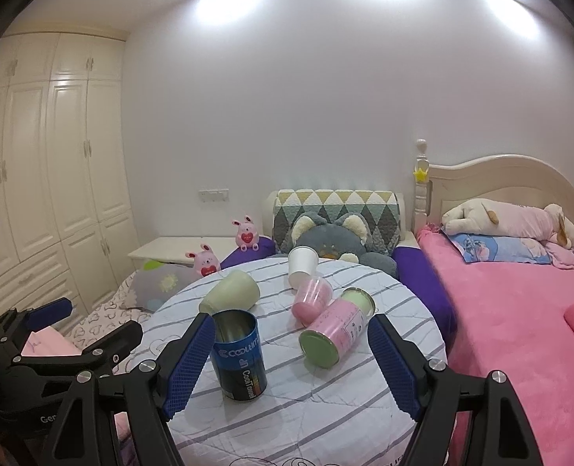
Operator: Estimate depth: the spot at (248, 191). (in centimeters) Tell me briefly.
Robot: From where the picture was taken, the spot at (248, 191) is about 148.4 cm away.
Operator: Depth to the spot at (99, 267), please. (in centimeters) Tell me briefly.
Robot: The estimated depth of the spot at (99, 267) from the camera is 150.4 cm.
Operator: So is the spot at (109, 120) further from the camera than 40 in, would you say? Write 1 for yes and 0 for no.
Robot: 1
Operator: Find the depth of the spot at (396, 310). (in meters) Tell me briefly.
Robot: The distance from the camera to the spot at (396, 310) is 0.397 m.
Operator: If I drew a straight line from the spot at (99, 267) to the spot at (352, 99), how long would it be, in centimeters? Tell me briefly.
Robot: The distance of the spot at (99, 267) from the spot at (352, 99) is about 211.9 cm.
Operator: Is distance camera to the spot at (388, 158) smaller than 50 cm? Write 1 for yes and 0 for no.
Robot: 0
